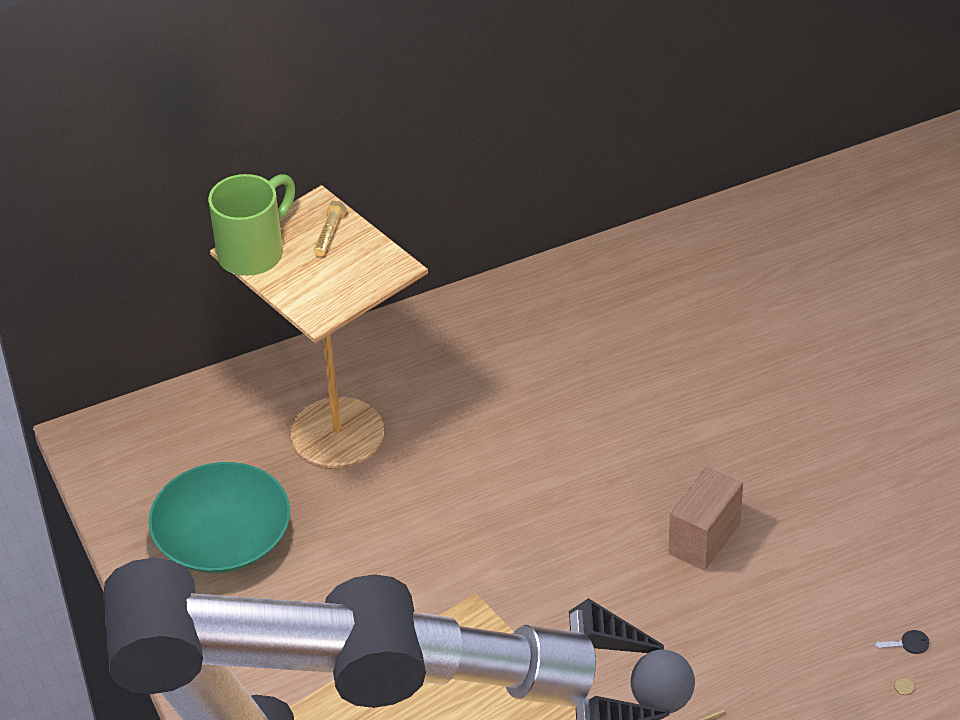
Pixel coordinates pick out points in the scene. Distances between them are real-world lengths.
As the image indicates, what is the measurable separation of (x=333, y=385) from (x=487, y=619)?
1.027ft

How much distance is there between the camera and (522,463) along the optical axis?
8.657 ft

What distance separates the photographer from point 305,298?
244.6 cm

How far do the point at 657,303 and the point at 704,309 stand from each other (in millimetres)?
54

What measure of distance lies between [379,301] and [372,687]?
0.497 meters

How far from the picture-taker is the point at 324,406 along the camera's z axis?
8.843 feet

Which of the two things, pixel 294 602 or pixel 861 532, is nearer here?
pixel 294 602

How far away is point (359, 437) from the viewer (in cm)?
266.2

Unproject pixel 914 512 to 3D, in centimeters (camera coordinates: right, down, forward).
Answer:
(45.7, 16.1, 257.3)

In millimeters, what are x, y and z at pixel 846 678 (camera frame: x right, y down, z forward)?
(364, 316, 2428)

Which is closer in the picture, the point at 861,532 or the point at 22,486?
the point at 861,532

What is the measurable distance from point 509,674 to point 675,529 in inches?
16.57

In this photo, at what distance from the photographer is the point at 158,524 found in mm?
2559

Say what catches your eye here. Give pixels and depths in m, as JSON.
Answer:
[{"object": "block", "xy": [705, 518], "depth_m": 2.490}, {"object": "coin", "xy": [904, 686], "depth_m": 2.416}]

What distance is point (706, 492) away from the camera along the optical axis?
2.514 metres

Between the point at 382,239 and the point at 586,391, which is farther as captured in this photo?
the point at 586,391

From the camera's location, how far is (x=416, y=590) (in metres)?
2.522

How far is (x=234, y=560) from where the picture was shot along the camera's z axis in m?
2.553
